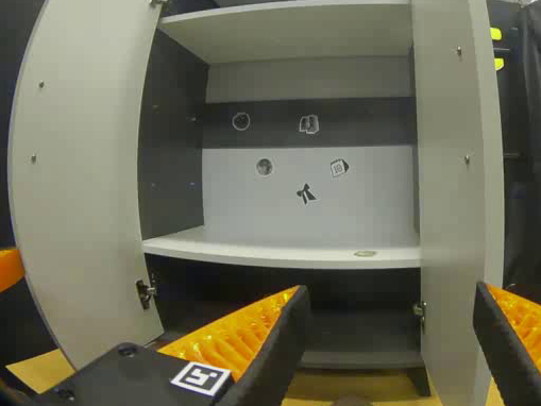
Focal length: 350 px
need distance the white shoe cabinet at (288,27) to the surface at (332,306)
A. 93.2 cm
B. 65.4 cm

B

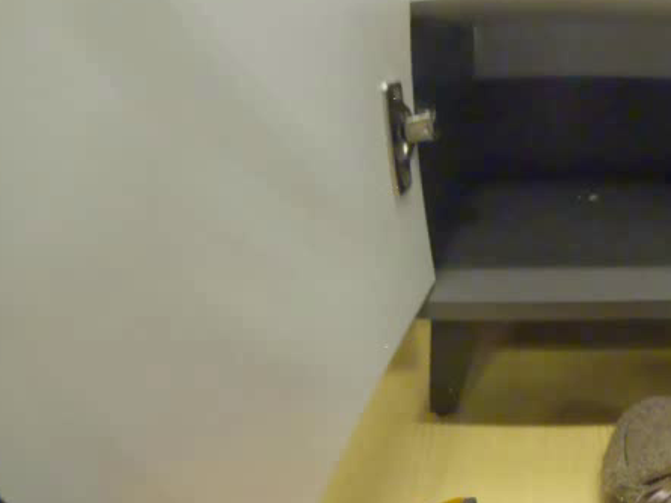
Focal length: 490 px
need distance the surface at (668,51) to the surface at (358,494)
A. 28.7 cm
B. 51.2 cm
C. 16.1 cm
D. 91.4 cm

B

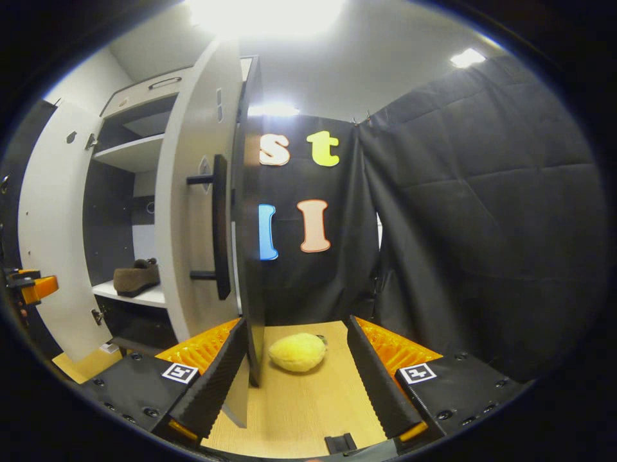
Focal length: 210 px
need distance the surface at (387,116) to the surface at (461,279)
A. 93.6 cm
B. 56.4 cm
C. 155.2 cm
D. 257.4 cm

A

